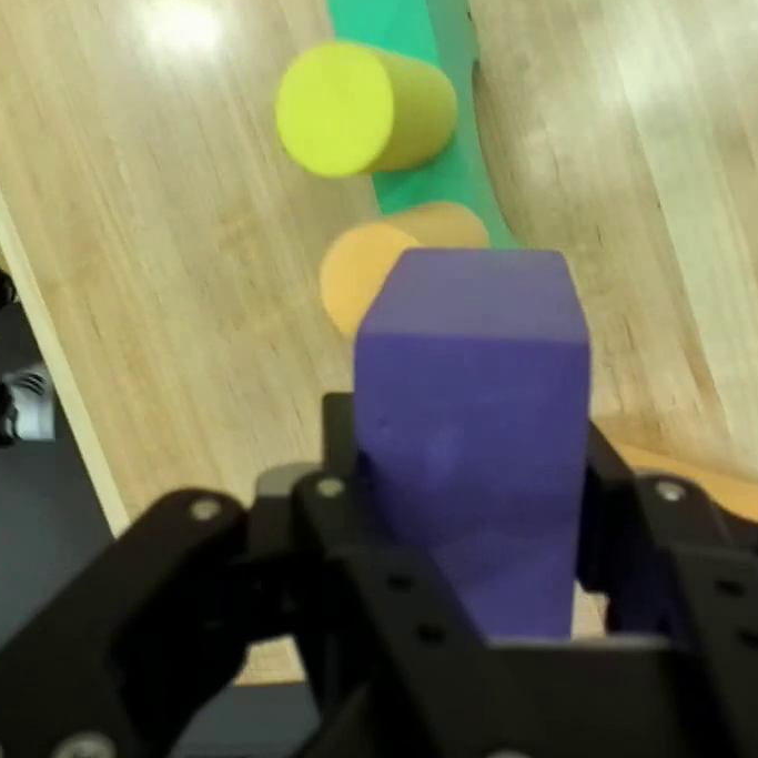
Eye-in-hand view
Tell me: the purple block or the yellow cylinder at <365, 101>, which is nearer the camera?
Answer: the purple block
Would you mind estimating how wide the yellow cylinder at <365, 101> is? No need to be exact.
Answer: 4 centimetres
